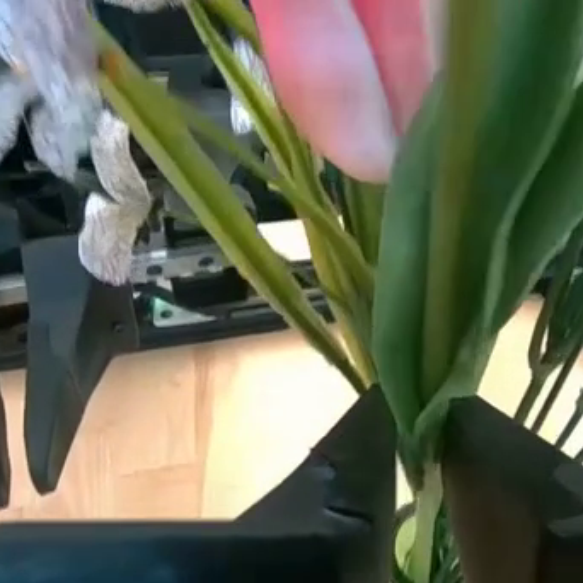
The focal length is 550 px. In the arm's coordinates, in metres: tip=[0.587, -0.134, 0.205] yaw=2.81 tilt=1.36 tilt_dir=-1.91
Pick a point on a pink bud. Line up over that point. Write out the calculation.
Pink bud: pixel (350, 77)
Spot straight below the gripper: (421, 404)
Gap right in the picture ≈ -0.013 m
Gap up in the picture ≈ 0.020 m
Picture right, in the arm's axes = (cos(yaw), sin(yaw)) = (cos(2.81), sin(2.81)) = (-0.946, 0.326)
Picture up, in the arm's axes = (-sin(yaw), cos(yaw)) = (-0.326, -0.946)
Move = gap right × picture right + gap up × picture up = -0.013 × (-0.946, 0.326) + 0.020 × (-0.326, -0.946) = (0.006, -0.023) m
Target = tip + move = (0.587, -0.134) + (0.006, -0.023) = (0.593, -0.157) m
Distance to move = √(0.006² + (-0.023)²) = 0.024 m
Already lined up (within 0.02 m)? 0.024 ≥ 0.02, so no
